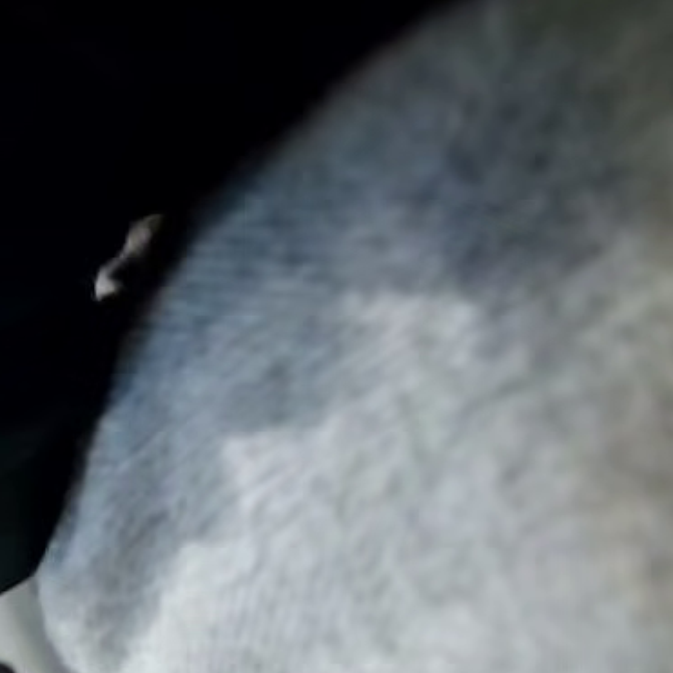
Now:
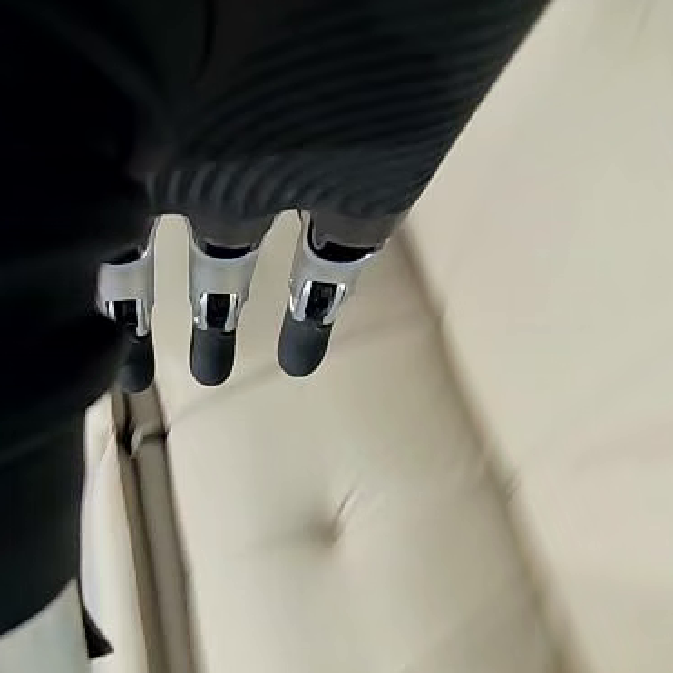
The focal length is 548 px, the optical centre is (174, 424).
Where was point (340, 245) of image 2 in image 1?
moved
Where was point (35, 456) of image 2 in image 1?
on the gripper
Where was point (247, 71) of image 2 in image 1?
moved
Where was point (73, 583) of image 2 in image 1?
on the gripper
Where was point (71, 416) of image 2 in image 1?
on the gripper
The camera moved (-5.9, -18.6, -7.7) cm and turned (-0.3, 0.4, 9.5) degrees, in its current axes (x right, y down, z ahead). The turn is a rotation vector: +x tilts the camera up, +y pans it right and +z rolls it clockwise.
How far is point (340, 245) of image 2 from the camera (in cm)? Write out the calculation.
Match in image 1: it moved, so can't triangulate
Depth by eye: about 13.0 cm
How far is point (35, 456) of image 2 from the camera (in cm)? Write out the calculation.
Match in image 1: it moves with the camera, so can't triangulate
Depth by eye: about 6.0 cm
